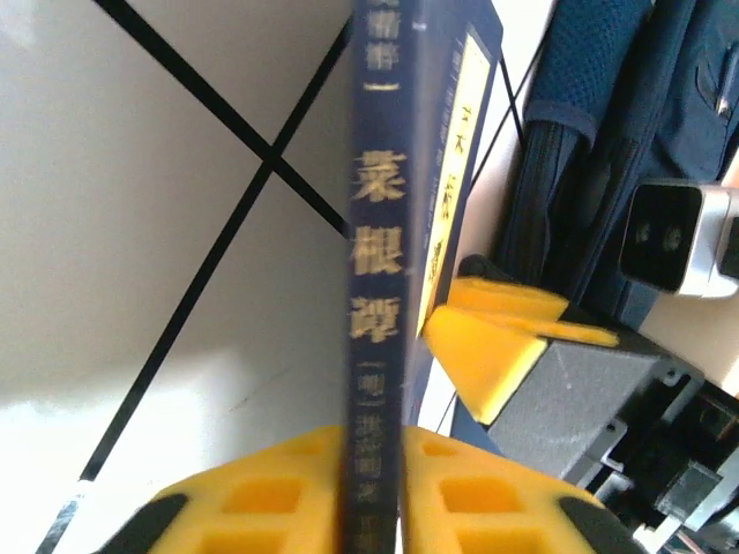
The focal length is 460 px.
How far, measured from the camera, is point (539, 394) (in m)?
0.14

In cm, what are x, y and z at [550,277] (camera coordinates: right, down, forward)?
(9.8, -0.1, 24.4)

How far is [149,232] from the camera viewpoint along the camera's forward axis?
90 millimetres

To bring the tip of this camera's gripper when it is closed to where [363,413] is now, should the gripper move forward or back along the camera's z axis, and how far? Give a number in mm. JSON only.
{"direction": "back", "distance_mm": 33}

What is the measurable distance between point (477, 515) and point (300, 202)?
0.09 meters

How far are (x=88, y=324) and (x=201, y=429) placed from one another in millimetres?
45

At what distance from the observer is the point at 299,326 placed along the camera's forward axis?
13.6cm

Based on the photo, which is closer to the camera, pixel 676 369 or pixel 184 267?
pixel 184 267

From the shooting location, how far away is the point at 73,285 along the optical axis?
0.268 feet

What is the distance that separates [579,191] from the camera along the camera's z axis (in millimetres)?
229

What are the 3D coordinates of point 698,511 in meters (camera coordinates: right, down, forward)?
(0.107, 0.075, 0.146)

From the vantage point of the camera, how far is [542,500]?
63mm

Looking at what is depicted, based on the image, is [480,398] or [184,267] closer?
[184,267]

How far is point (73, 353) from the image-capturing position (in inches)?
3.36

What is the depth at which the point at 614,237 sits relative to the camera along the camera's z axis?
236 mm

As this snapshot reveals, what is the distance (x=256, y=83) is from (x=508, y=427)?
0.12 metres

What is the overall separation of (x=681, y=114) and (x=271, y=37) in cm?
23.8

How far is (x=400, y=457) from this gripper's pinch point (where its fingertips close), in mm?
33

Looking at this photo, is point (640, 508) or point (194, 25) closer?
point (194, 25)

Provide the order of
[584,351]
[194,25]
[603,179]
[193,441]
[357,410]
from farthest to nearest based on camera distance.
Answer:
[603,179], [584,351], [193,441], [194,25], [357,410]

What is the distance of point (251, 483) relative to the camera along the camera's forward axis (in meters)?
0.07

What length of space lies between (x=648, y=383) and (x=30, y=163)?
17.5cm

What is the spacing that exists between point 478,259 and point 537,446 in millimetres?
94

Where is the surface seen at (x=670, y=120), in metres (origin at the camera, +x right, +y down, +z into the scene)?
(0.158, -0.083, 0.236)

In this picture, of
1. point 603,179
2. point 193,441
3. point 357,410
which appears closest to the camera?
point 357,410

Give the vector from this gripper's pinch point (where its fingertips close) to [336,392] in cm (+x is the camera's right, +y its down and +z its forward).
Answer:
(-1.2, 0.7, 7.0)

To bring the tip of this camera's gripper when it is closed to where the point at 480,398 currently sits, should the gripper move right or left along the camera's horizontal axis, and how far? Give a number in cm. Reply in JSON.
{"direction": "right", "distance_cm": 3.5}
